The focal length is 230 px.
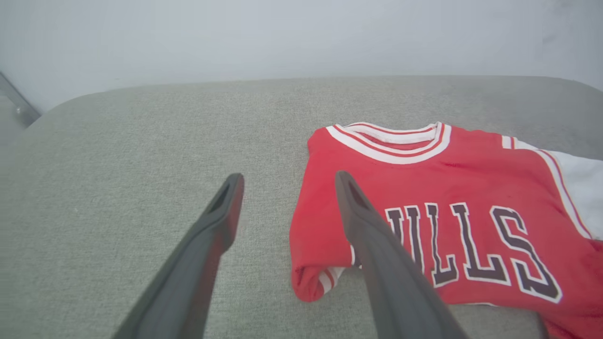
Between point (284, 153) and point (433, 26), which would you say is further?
point (433, 26)

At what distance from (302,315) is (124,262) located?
0.512 feet

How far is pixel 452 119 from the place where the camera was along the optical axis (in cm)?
31.8

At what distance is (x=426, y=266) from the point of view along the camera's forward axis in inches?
6.54

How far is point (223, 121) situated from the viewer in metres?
0.316

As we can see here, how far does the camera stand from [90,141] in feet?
0.969

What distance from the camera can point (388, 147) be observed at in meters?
0.253

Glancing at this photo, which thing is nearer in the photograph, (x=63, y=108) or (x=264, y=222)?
(x=264, y=222)

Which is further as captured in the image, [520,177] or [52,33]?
[52,33]

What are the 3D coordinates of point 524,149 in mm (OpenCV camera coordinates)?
(240, -14, 234)

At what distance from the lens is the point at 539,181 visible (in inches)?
8.17

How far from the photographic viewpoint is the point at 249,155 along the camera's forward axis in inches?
10.65

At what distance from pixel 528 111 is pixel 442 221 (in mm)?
314

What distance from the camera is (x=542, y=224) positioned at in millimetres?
178

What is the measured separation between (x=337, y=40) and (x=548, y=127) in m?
0.425

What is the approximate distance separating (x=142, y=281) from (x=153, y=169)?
123 mm

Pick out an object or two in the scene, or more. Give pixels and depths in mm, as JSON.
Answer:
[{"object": "garment", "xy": [447, 211], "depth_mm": 192}]

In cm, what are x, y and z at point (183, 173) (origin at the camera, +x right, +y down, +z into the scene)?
(-12.7, 1.3, 25.2)
